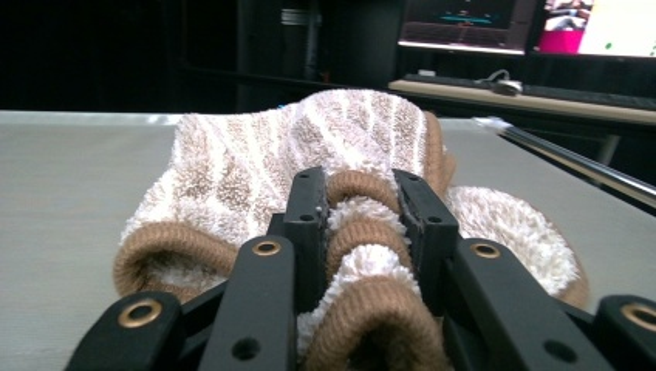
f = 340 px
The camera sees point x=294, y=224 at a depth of 7.8 centimeters.
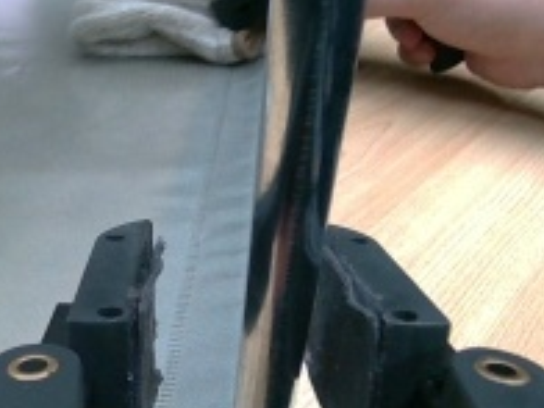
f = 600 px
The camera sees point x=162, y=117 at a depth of 33.0 centimeters.
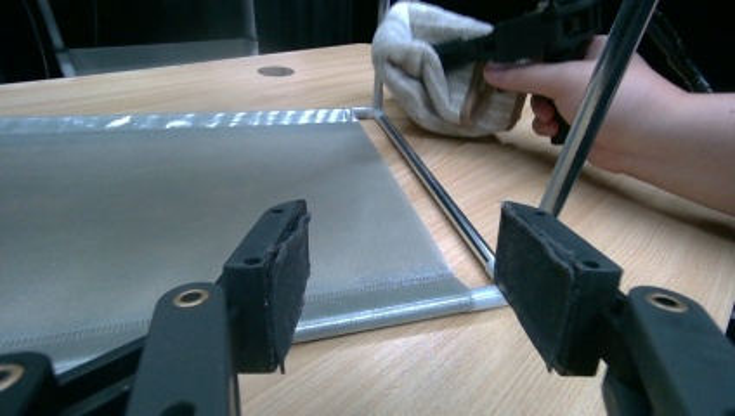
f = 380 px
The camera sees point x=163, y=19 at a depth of 161.7 centimeters.
